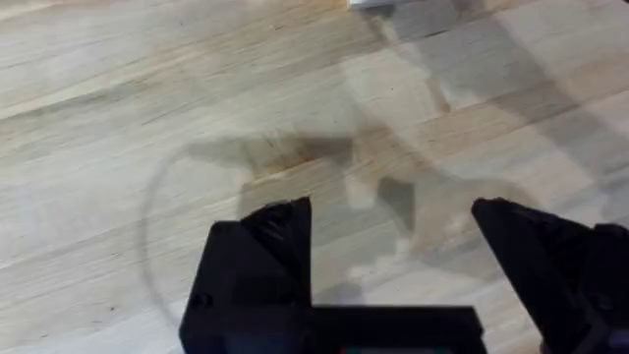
how far away is point (422, 95) from the camera in this shot
Reply in plain English. -> Maybe 16.0 inches.
Looking at this photo, what's the depth of point (78, 247)? Reply in plain English. -> 14.2 inches or so.
So how far away from us is point (418, 45) in this picture? Reply in plain English. -> 16.0 inches, roughly.
What's the depth of point (82, 164) in this frame? Reply in plain English. -> 14.2 inches, roughly.
If I'm looking through this camera, how far away is point (487, 26)? Reply in plain English. -> Depth: 16.4 inches.
Point (26, 68) is how far from the camera? Reply in plain English. -> Estimated at 13.9 inches.
Tell me the distance from the camera to point (108, 337). Reply in plain English. -> It's roughly 14.4 inches from the lens.
